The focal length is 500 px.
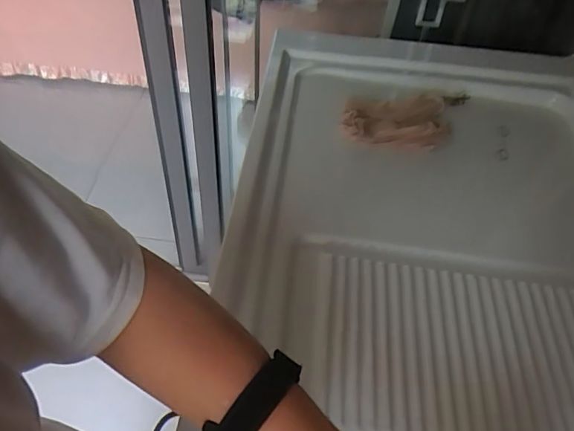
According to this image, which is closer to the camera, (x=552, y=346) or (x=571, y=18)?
(x=552, y=346)

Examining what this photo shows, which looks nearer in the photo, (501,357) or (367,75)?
(501,357)

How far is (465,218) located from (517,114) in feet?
0.928

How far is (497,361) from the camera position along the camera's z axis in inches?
23.40

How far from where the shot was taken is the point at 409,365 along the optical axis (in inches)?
24.10

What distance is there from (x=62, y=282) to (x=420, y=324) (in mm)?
451

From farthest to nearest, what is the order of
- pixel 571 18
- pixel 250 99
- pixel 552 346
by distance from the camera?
pixel 250 99 → pixel 571 18 → pixel 552 346

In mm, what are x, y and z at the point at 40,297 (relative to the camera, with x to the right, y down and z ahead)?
(-122, 41, 248)

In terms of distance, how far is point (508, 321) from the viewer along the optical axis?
0.586m

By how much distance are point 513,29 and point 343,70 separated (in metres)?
0.318

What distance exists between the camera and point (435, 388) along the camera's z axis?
60.8 cm

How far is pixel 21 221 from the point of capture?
23.4 cm

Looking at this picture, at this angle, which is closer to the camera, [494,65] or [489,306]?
[489,306]

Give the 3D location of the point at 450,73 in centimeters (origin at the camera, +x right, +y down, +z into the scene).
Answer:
(27.0, -23.4, 82.7)

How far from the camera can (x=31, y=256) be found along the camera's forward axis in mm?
240

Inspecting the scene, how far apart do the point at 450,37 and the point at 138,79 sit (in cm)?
155.8

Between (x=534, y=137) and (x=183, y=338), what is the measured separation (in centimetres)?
74.8

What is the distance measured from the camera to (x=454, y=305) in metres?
0.591

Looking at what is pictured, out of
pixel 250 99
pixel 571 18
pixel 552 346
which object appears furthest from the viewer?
pixel 250 99

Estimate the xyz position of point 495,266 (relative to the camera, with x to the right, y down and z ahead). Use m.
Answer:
(0.241, 0.059, 0.580)

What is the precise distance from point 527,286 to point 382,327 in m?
0.173

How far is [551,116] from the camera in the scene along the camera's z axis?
2.646 ft

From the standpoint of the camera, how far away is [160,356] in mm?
297
